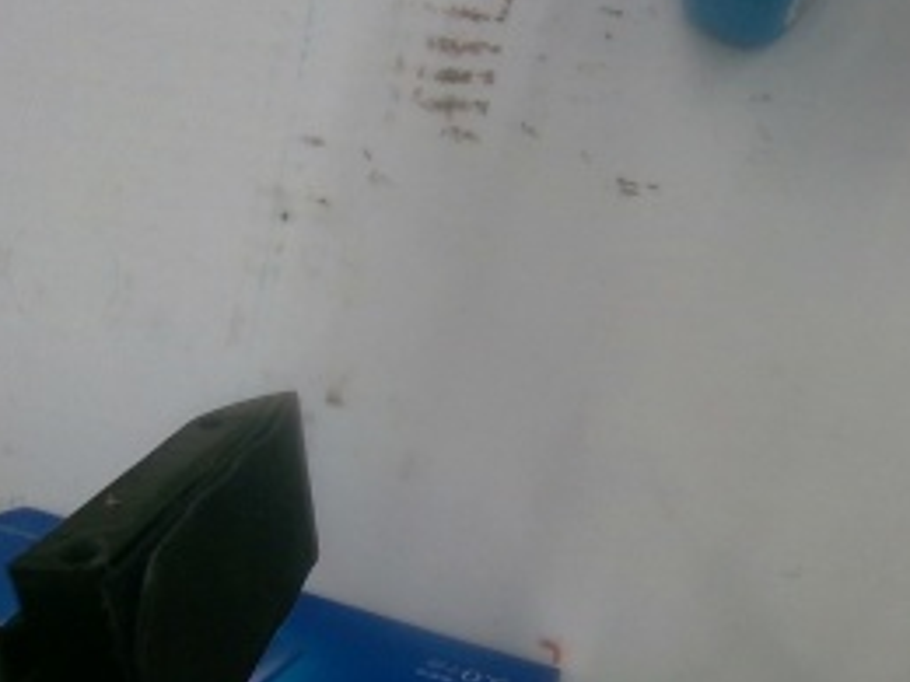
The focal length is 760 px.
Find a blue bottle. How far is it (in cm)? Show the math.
Location: (757, 19)
Endpoints: (691, 15), (796, 15)
Apparent size = 796 - 691 = 105 px
Physical size ~ 3.7 cm
Distance = focal length * physical size / apparent size = 760 * 3.7 / 105 = 26.8 cm
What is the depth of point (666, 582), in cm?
30.4
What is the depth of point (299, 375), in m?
0.310
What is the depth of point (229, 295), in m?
0.310
